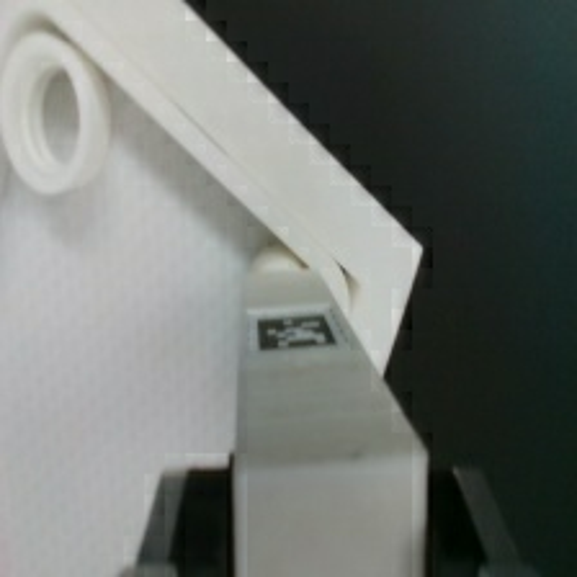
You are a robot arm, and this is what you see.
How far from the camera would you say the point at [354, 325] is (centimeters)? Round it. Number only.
17
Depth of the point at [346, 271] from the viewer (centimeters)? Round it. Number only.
17
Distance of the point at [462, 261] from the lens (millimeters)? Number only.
201
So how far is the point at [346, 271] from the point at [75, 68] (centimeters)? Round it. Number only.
11
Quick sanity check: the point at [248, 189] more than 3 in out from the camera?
Yes
